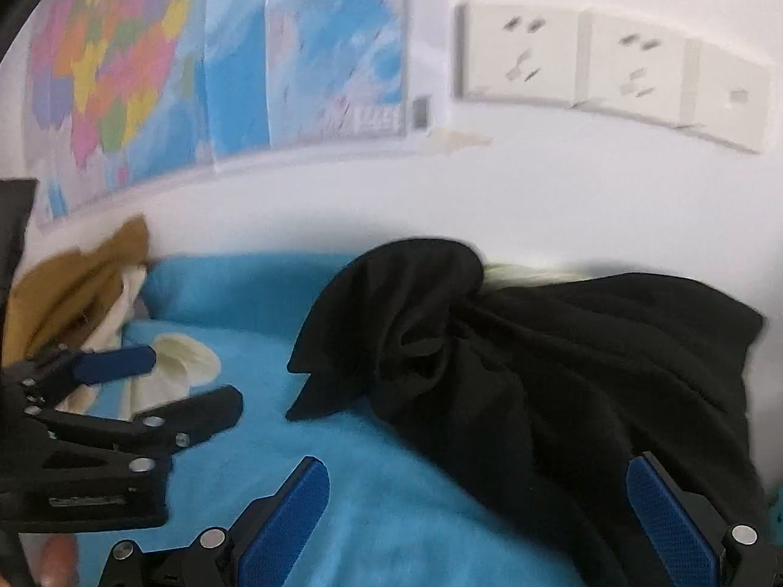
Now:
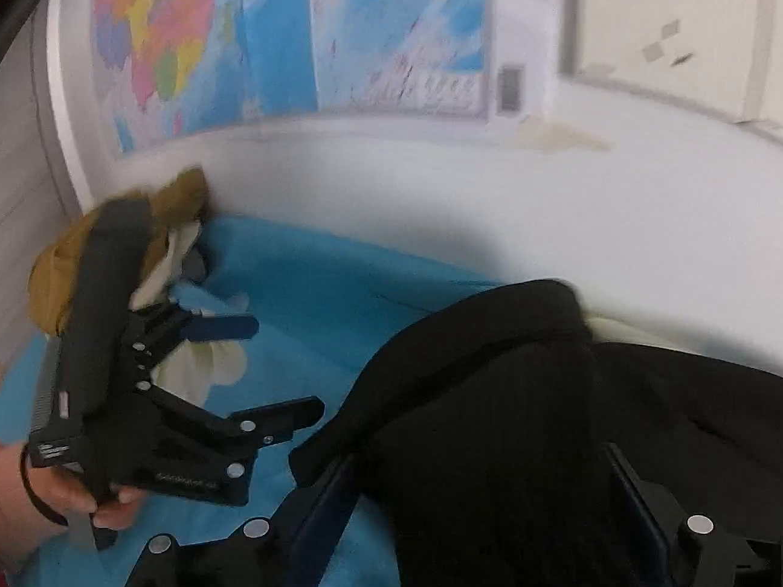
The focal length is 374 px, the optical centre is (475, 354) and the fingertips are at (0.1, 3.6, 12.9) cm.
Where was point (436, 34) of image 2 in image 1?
[368, 79]
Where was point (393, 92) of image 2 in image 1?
[334, 124]
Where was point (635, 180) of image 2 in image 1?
[510, 160]
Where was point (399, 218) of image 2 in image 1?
[340, 224]
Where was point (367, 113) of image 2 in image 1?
[312, 144]
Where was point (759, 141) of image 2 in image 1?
[589, 114]
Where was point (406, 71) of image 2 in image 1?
[345, 108]
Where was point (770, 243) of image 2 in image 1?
[611, 180]
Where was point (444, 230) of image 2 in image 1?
[372, 228]
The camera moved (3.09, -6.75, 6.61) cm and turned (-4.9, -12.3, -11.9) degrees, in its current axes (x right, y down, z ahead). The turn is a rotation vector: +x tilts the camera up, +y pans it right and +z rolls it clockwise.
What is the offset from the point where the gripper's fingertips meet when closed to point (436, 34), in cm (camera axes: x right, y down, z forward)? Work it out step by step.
Match in image 1: (368, 79)
Lens distortion: too large to triangulate
Depth ≈ 15.9 cm
Right of the camera ≈ -2.3 cm
Down from the camera ≈ -18.9 cm
Offset = (right, down, depth) - fingertips = (-2.3, -18.9, 15.9) - (0.1, 3.6, 12.9) = (-2.4, -22.5, 3.0) cm
Is that point where the fingertips would close? no
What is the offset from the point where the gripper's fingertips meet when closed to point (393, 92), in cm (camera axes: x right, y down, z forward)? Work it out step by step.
Match in image 1: (334, 124)
Lens distortion: too large to triangulate
Depth ≈ 19.6 cm
Right of the camera ≈ -5.4 cm
Down from the camera ≈ -17.2 cm
Offset = (right, down, depth) - fingertips = (-5.4, -17.2, 19.6) - (0.1, 3.6, 12.9) = (-5.5, -20.8, 6.7) cm
Is that point where the fingertips would close? no
